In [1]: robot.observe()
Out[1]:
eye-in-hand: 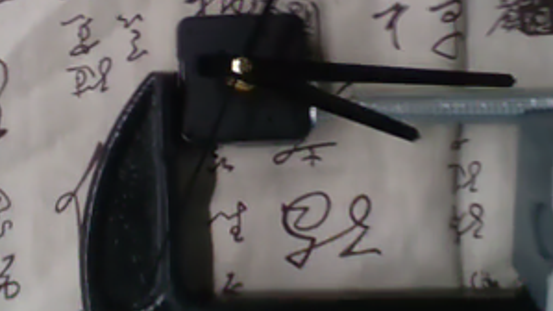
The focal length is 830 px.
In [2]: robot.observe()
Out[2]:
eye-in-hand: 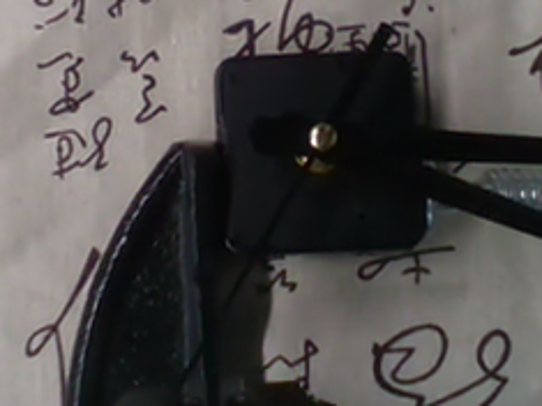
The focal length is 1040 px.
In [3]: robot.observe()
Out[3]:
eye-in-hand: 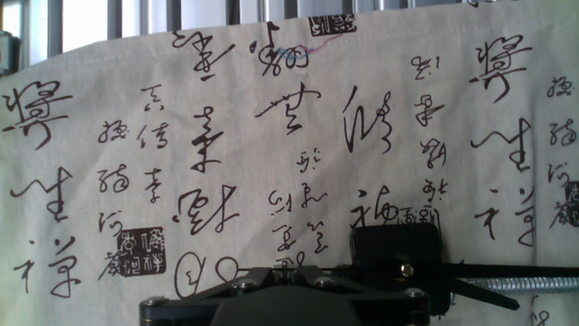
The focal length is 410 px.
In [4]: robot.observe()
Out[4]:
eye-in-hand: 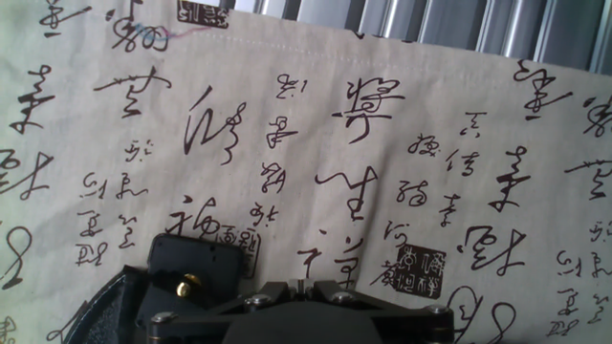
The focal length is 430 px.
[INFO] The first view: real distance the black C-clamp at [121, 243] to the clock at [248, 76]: 8.8 cm
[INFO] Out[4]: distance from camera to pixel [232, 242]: 27.2 cm
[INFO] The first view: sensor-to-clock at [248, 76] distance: 33.5 cm
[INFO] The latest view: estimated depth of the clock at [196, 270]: 25.0 cm
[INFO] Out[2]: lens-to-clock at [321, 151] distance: 26.8 cm
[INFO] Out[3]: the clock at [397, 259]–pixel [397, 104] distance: 10.4 cm
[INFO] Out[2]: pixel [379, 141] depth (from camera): 27.3 cm
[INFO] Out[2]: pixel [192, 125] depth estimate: 29.8 cm
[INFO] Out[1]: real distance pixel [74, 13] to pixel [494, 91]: 18.4 cm
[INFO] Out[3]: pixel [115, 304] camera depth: 26.5 cm
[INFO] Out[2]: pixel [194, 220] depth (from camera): 27.7 cm
